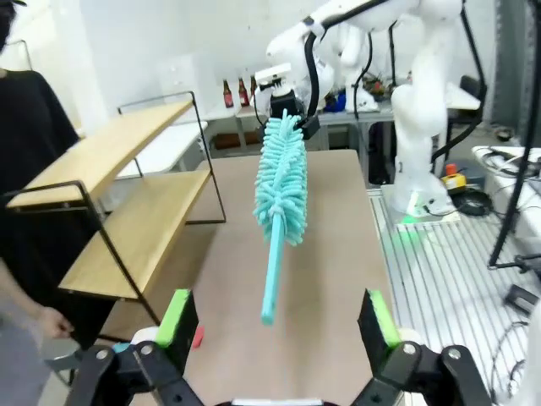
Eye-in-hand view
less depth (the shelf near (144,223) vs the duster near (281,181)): The duster
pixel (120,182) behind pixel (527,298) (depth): 0.761m
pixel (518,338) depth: 0.511m
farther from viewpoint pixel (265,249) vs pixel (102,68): Pixel (102,68)
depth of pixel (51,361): 0.969m
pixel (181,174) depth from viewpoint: 0.737m
